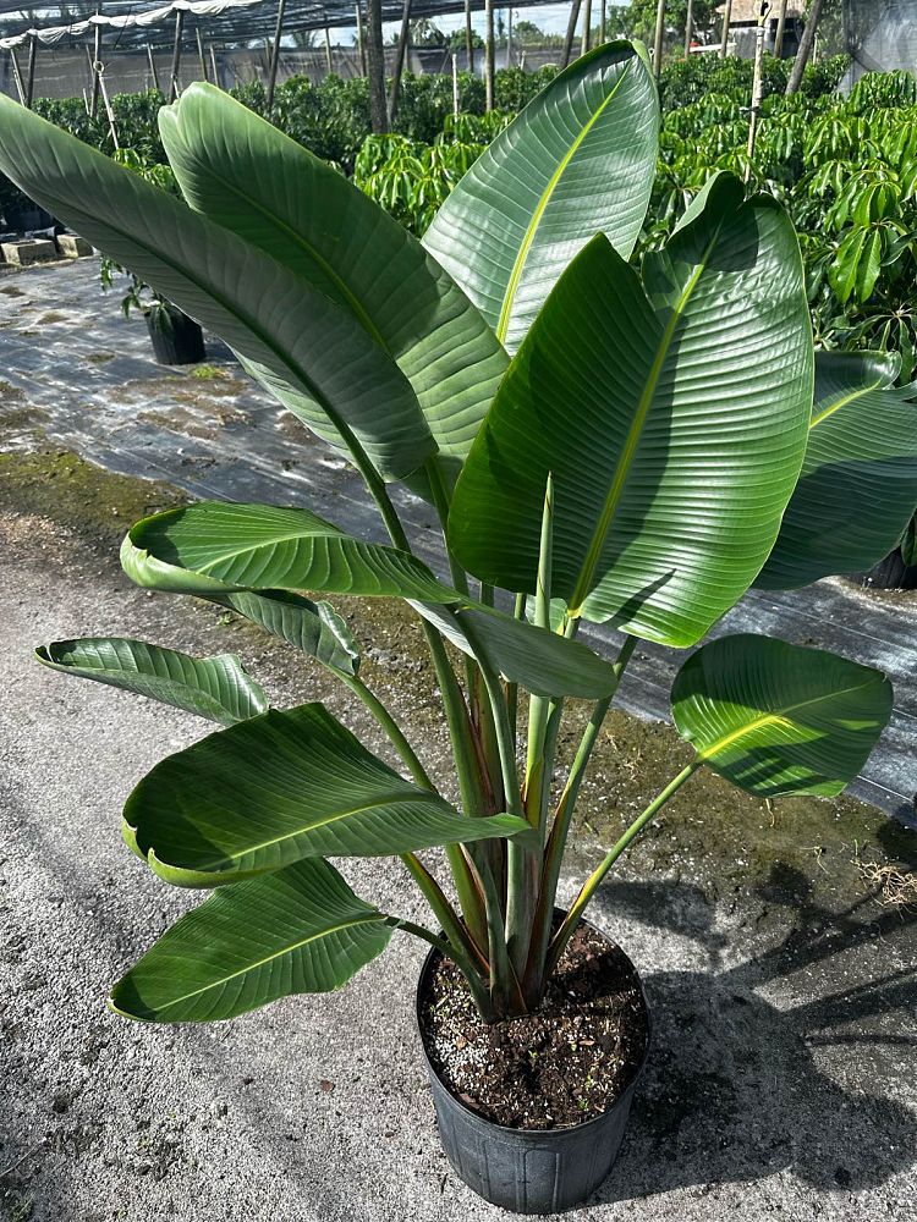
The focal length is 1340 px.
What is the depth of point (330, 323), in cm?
114.8
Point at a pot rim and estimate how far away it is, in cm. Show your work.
Location: (515, 1128)
Endpoints: (419, 1038), (647, 1060)
Apparent size = √((647 - 419)² + (1060 - 1038)²) = 229 px
Real size ≈ 27.6 cm
Distance from the camera = focal length · real size / apparent size = 1340 · 27.6 / 229 = 161.5 cm
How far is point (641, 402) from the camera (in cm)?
132.1
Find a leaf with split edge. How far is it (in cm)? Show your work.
Location: (651, 424)
Endpoints: (566, 600), (768, 197)
Apparent size = √((768 - 566)² + (600 - 197)²) = 451 px
Real size ≈ 43.8 cm
Distance from the camera = focal length · real size / apparent size = 1340 · 43.8 / 451 = 130.1 cm
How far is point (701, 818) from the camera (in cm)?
237.1
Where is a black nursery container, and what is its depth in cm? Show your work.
Location: (527, 1150)
Endpoints: (434, 1099), (605, 1177)
Apparent size = √((605 - 434)² + (1177 - 1099)²) = 188 px
Real size ≈ 23.2 cm
Distance from the camera = focal length · real size / apparent size = 1340 · 23.2 / 188 = 165.4 cm
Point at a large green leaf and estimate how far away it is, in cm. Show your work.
Location: (334, 567)
Endpoints: (132, 530), (613, 673)
Apparent size = √((613 - 132)² + (673 - 530)²) = 502 px
Real size ≈ 42.6 cm
Distance from the camera = focal length · real size / apparent size = 1340 · 42.6 / 502 = 113.7 cm
